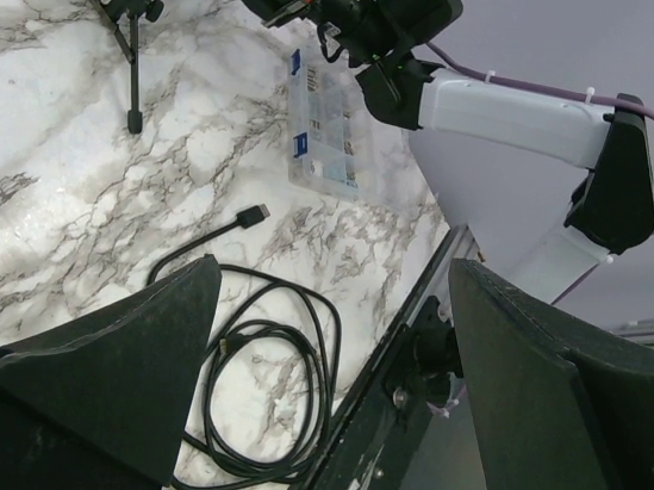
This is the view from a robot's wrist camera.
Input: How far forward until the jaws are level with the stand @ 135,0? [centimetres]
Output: 32.2
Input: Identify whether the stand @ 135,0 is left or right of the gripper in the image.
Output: left
